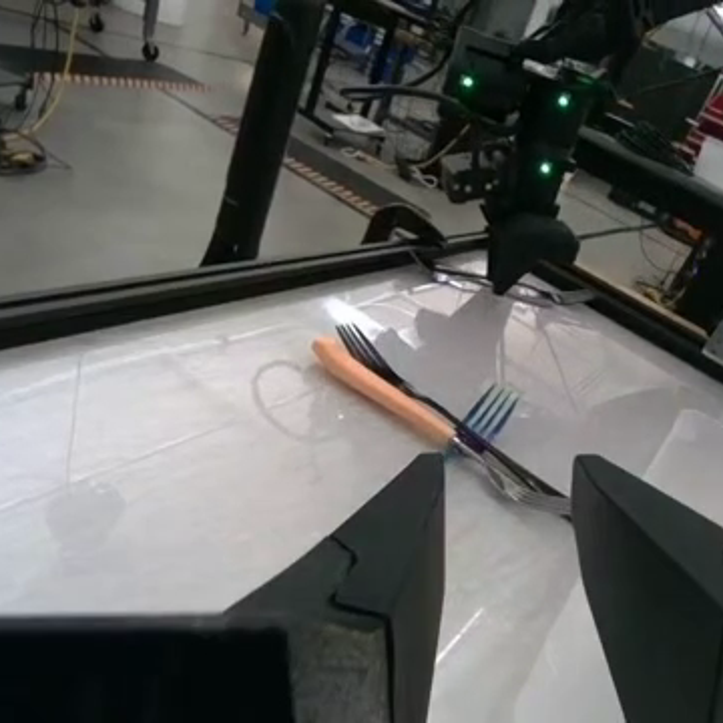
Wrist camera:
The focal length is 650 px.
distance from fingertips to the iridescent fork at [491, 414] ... 32.6 cm
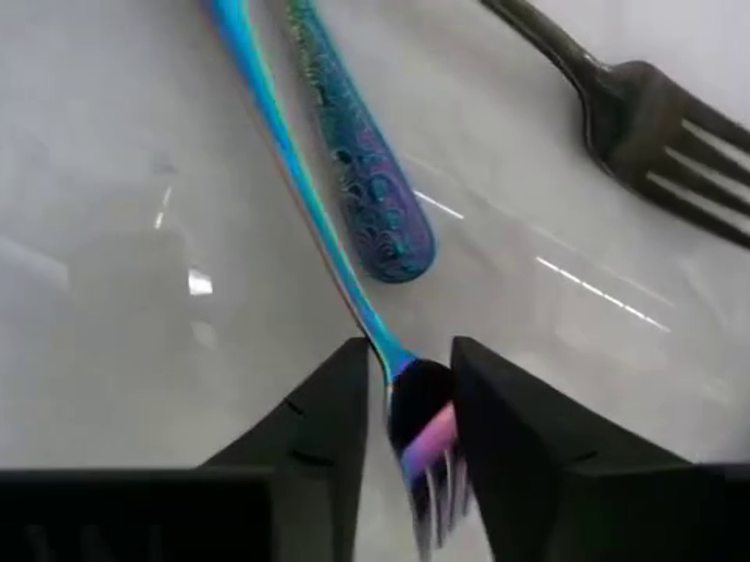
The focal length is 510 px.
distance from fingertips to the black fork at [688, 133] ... 9.3 cm
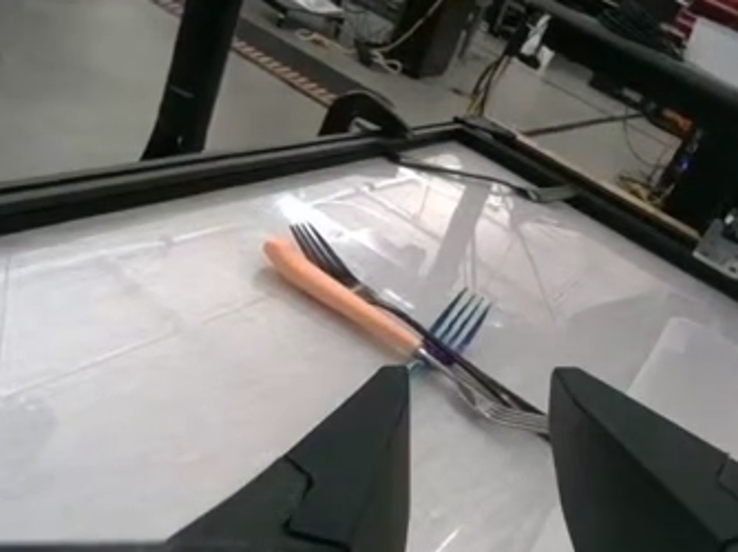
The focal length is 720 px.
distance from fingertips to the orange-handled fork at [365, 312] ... 30.0 cm
